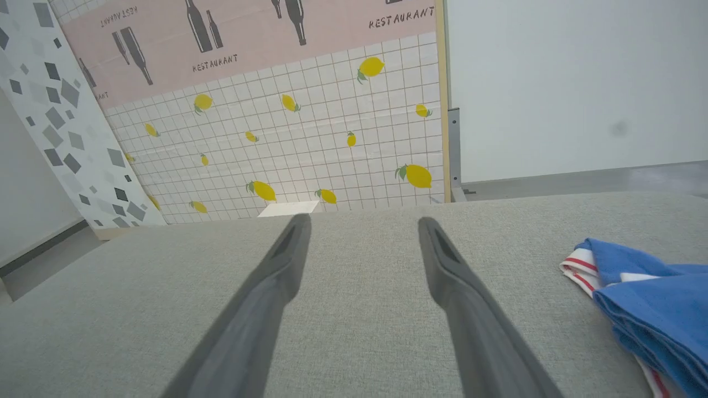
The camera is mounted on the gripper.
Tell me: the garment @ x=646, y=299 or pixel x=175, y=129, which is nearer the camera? the garment @ x=646, y=299
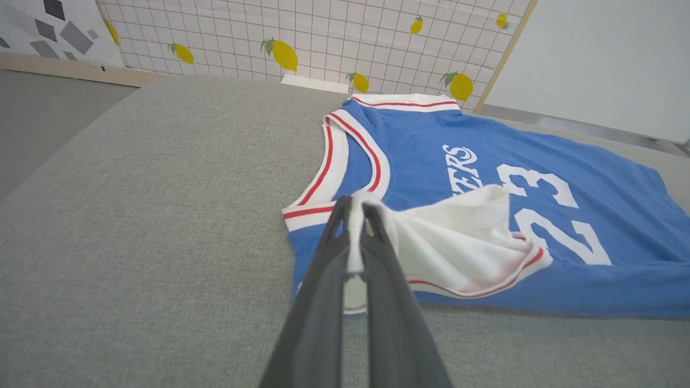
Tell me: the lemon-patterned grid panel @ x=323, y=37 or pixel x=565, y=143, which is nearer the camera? pixel x=565, y=143
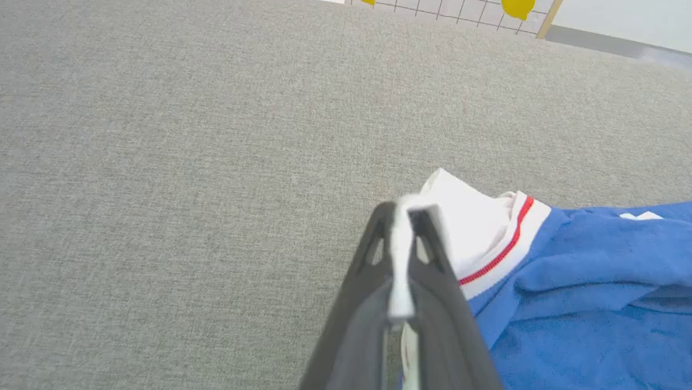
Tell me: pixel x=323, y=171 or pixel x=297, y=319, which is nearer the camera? pixel x=297, y=319
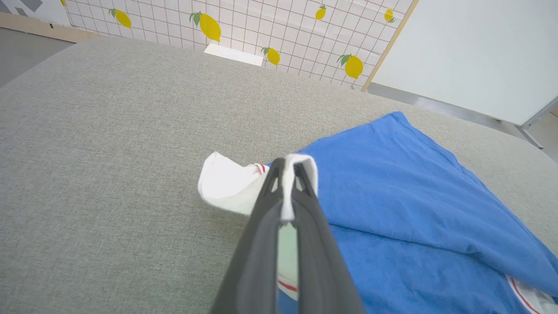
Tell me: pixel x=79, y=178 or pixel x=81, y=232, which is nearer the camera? pixel x=81, y=232
